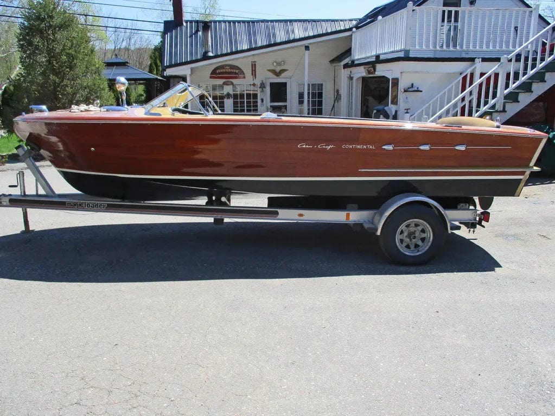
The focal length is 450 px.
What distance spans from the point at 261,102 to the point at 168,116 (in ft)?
38.0

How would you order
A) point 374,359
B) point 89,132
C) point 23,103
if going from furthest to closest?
point 23,103 → point 89,132 → point 374,359

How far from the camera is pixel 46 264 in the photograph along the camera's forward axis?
5.04 m

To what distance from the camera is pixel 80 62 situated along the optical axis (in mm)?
12938

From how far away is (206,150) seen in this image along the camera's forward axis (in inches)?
191

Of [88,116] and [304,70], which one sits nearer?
[88,116]

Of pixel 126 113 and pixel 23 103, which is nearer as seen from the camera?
pixel 126 113

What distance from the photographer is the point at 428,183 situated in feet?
17.0

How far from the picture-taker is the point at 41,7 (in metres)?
12.4

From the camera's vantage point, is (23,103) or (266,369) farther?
(23,103)

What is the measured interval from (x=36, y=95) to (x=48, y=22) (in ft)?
6.71

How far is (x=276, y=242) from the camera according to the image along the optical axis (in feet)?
19.6

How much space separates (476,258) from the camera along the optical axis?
5.38 m

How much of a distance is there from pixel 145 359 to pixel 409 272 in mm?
2981

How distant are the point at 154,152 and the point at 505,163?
393 cm

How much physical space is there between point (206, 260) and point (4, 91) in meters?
19.8

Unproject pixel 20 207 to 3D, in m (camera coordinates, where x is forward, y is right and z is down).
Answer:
(5.28, -3.00, -0.01)

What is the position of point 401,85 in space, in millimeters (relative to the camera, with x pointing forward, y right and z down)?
(10836, 2966, -2940)

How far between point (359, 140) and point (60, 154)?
3.39 metres

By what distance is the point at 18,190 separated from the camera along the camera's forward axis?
883cm

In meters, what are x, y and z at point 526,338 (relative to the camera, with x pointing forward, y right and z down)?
(3.56, 1.96, 1.03)

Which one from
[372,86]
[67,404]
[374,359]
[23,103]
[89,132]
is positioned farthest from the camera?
[372,86]

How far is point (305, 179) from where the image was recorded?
5.06 meters
